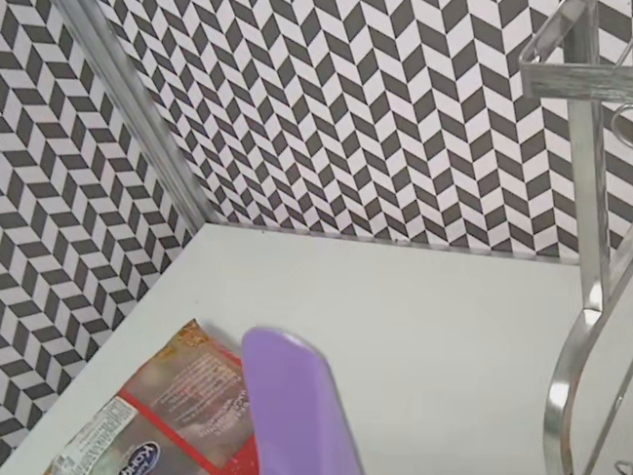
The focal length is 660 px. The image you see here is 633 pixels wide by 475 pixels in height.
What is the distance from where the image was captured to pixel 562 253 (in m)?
0.636

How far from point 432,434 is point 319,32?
362 mm

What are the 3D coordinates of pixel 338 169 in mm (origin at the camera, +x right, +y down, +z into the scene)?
(29, -66, 741)

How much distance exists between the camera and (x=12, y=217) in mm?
775

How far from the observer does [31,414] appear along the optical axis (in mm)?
820

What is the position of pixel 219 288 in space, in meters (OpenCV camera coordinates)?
(-0.113, 0.063, 0.790)

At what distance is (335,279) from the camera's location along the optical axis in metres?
0.729

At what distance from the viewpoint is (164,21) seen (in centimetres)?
74.6

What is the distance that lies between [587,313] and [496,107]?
26.3 cm

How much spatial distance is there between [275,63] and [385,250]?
8.60 inches

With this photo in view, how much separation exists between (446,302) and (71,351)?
1.672ft

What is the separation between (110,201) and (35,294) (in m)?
0.149

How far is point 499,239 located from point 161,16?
1.399 feet

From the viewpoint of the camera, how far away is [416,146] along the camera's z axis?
66.0 centimetres

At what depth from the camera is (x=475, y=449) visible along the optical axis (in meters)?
0.507

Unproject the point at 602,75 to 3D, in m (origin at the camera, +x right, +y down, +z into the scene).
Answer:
(0.091, -0.047, 0.212)

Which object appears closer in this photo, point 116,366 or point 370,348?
point 370,348

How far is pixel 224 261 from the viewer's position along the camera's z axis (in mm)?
827

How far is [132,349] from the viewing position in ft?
2.480
